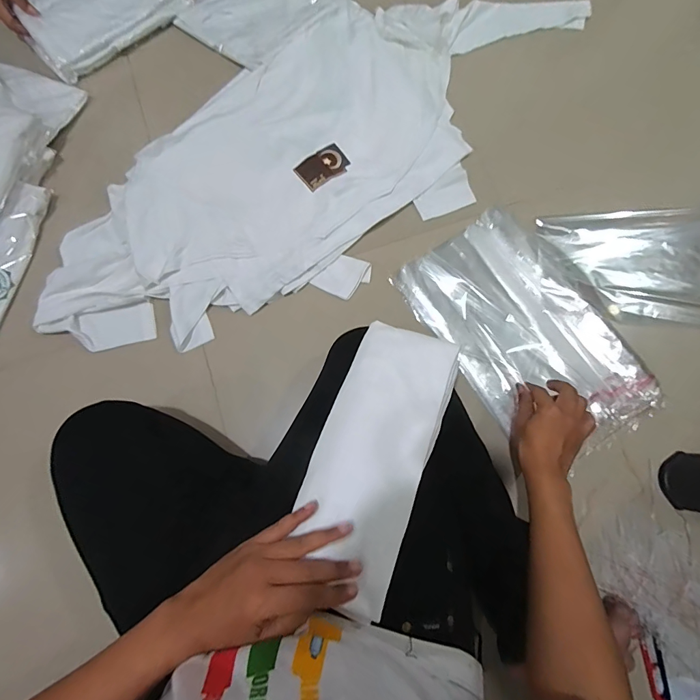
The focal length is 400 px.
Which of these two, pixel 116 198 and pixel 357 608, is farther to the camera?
pixel 116 198

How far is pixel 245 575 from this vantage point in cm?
36.1

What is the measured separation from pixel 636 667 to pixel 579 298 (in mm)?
538

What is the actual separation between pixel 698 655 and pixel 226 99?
3.884ft

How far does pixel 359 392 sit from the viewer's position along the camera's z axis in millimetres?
484

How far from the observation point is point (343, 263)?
0.712m

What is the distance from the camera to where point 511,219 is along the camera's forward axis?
0.726 m

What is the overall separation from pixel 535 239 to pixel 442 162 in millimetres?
222

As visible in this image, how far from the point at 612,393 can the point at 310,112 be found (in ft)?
2.397

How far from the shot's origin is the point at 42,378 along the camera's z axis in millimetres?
704

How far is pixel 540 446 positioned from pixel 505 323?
226mm

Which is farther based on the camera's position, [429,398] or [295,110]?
[295,110]

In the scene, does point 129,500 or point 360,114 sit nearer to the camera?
point 129,500

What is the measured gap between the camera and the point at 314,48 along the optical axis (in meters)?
0.789

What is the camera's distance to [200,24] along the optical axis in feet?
2.762

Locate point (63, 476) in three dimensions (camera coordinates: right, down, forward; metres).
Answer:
(-0.377, 0.167, 0.528)

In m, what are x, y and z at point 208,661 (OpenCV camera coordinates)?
(-0.123, 0.272, 0.350)

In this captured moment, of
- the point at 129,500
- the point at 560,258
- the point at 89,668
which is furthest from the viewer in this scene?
the point at 560,258

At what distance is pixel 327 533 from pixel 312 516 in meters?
0.024

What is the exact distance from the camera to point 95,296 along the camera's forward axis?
70.4 cm

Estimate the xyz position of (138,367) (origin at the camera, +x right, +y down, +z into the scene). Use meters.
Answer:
(-0.369, 0.030, 0.698)

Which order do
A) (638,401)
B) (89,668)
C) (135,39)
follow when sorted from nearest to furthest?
(89,668)
(638,401)
(135,39)

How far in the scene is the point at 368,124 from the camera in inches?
29.40
